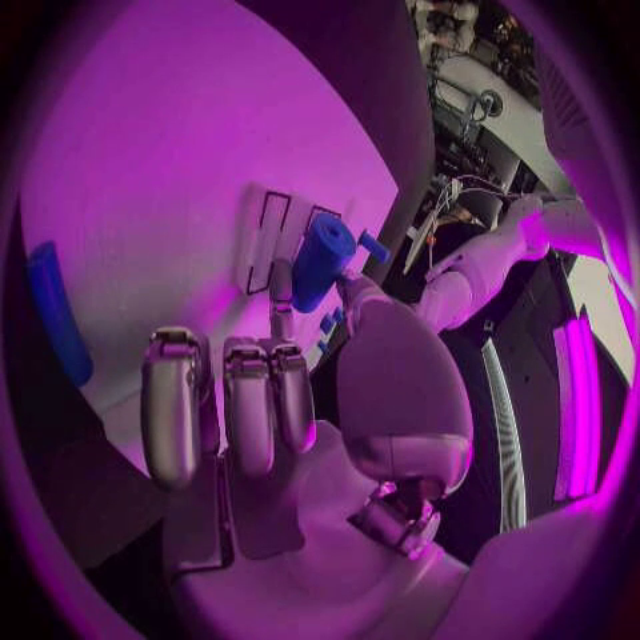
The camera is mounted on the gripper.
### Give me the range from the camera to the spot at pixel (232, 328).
13.6 cm

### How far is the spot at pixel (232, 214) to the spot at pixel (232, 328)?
7.5 cm

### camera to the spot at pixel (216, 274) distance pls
9.9 cm

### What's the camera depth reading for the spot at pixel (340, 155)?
12.2 cm

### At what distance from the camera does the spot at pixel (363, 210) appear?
20.3 cm

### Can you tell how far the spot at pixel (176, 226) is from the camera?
6.5 cm

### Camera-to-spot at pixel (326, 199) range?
14.1 cm

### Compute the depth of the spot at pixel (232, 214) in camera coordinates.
8.7 cm

